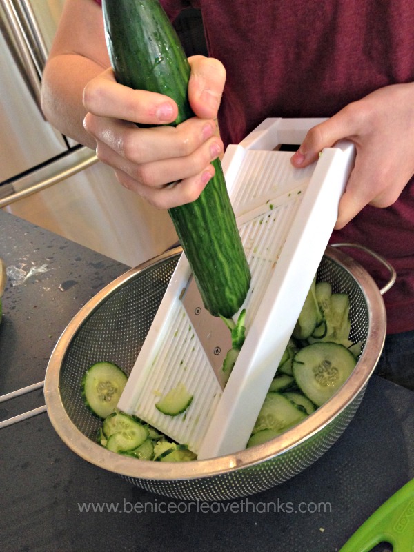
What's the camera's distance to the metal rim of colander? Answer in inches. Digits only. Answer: 19.1
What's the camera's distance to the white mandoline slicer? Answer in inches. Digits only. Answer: 22.4
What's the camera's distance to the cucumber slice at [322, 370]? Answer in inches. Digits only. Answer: 23.0
